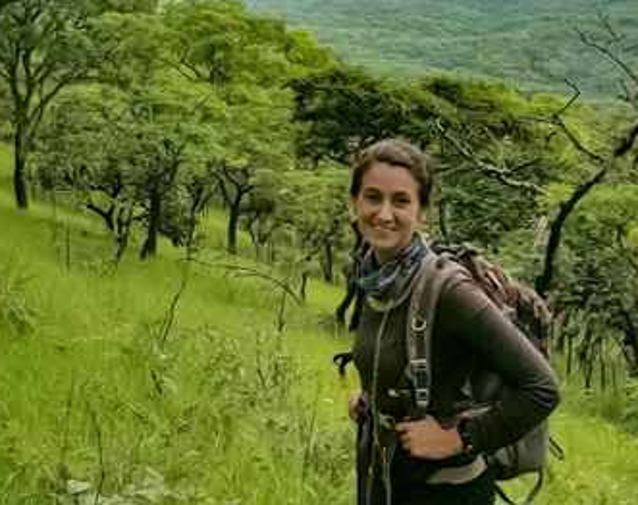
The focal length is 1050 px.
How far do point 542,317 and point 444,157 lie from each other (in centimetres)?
2420

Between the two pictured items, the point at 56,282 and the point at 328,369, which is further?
the point at 328,369

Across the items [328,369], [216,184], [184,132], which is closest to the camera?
[328,369]

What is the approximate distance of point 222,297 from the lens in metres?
20.6

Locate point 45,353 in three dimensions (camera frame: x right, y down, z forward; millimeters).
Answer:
(-1412, 526, 5504)

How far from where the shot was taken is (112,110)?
26.4 meters

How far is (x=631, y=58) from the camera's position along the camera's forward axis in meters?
13.2

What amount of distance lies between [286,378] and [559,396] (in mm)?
4570

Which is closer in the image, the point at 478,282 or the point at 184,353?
the point at 478,282

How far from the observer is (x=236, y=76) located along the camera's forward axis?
2933 cm

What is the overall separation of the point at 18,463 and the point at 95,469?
281 mm

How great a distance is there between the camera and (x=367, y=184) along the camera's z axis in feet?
9.38

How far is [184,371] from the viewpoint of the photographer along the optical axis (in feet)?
21.1

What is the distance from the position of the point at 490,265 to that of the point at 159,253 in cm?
2673

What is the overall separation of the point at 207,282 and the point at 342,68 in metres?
13.2

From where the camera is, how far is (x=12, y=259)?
24.3 feet

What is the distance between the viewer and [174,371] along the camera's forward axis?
6093mm

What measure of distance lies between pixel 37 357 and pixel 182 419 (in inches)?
39.3

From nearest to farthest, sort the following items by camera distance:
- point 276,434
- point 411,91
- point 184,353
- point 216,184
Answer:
point 276,434, point 184,353, point 411,91, point 216,184

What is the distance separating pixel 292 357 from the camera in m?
7.93

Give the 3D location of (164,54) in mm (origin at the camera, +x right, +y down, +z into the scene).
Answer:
(-4008, -5149, 27899)

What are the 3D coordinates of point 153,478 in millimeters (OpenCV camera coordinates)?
(-517, 709, 3294)

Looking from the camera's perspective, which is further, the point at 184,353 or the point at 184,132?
the point at 184,132
